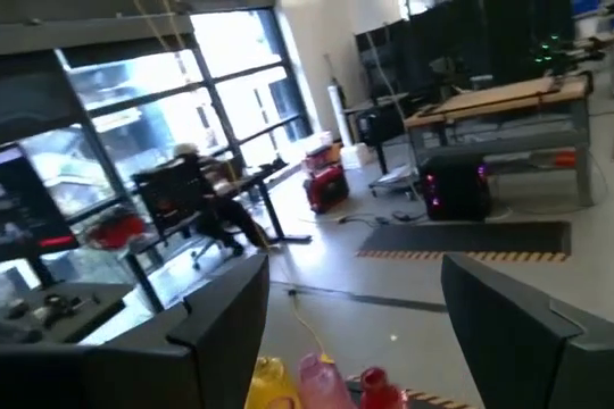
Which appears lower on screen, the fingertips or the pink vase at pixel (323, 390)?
the pink vase at pixel (323, 390)

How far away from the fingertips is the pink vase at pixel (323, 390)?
38.3 cm

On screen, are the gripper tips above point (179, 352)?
yes

